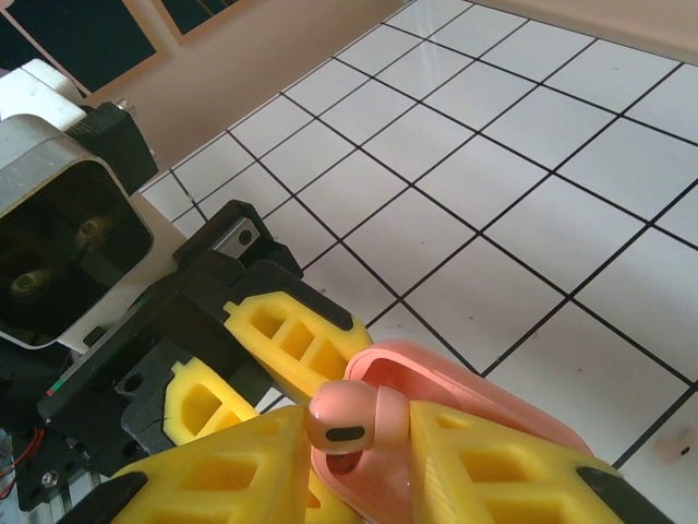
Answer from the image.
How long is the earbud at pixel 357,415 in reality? 0.8 inches
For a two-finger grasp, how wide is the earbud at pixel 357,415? 0.5 inches
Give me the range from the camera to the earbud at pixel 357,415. 3.3 inches
